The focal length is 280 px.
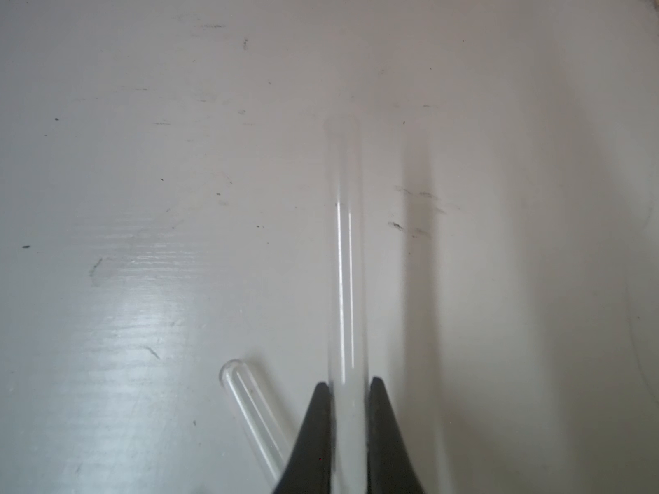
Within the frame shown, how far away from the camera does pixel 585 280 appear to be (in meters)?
0.16

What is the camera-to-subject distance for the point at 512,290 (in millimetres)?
155

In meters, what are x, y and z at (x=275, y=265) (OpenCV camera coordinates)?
(-0.030, 0.009, 0.158)

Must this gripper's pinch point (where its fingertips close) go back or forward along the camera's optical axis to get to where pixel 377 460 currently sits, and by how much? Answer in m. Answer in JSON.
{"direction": "back", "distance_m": 0.031}

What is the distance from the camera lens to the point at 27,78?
0.20m

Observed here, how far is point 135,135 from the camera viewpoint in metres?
0.18

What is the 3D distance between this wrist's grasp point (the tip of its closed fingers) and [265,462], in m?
0.06

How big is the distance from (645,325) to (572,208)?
0.07 m

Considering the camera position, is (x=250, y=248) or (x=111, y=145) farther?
(x=111, y=145)

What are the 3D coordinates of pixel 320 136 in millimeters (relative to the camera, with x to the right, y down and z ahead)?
(-5, -70, 187)

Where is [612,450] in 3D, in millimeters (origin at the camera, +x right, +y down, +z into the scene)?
(138, 93, 131)

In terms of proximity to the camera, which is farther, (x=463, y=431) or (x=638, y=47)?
(x=638, y=47)

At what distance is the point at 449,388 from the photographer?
0.456 ft

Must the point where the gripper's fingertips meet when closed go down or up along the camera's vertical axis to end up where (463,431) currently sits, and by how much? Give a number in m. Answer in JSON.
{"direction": "down", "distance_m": 0.035}

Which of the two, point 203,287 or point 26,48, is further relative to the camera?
point 26,48

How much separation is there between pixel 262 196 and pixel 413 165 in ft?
0.33

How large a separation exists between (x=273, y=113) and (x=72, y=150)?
12.7 centimetres

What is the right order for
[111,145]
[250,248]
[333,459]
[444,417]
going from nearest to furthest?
[333,459] < [444,417] < [250,248] < [111,145]

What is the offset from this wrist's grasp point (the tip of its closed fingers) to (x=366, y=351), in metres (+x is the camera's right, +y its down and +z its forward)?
(0.015, 0.001, 0.047)

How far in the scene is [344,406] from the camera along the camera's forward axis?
0.13 meters

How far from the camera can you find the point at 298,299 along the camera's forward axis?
0.15 metres

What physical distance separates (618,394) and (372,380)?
0.14m

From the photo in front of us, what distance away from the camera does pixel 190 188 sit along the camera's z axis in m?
0.17

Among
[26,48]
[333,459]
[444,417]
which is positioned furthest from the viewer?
[26,48]

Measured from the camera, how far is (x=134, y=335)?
0.479 ft

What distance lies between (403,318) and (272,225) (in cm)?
9.0

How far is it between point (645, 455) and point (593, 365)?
41 millimetres
